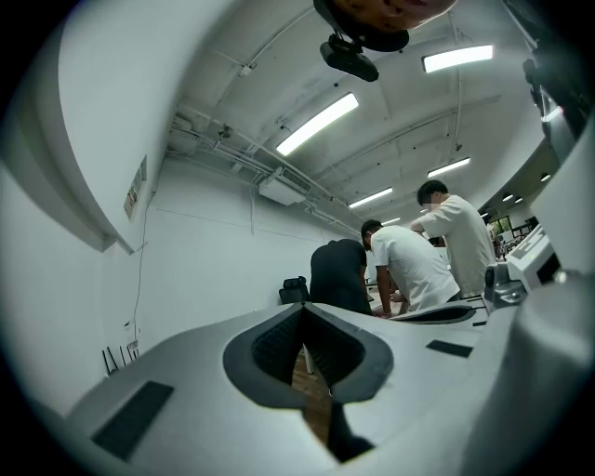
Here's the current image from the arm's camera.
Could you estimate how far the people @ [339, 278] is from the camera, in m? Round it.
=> 0.72 metres
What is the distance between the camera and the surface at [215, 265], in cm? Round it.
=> 183 centimetres
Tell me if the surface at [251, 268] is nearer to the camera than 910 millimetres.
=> no
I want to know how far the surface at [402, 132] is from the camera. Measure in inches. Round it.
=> 75 inches
